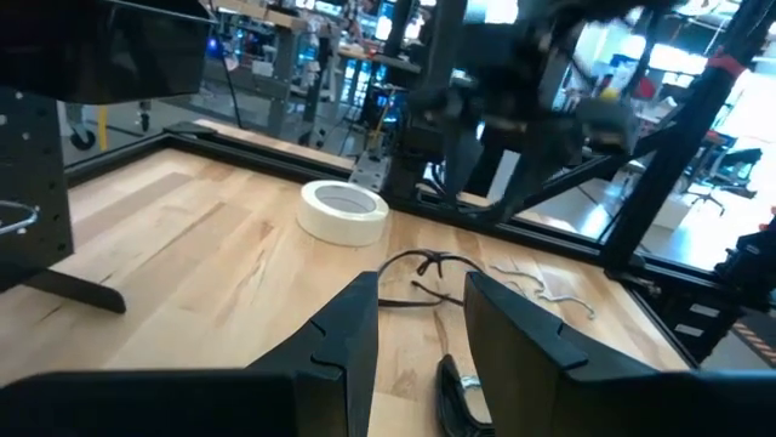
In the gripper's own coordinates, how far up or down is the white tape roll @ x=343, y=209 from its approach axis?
104 mm down
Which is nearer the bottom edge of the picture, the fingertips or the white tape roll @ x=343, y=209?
The fingertips
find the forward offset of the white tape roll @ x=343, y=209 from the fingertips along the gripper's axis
393 mm
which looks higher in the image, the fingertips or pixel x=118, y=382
The fingertips
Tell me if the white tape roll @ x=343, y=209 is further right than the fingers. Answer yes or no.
No
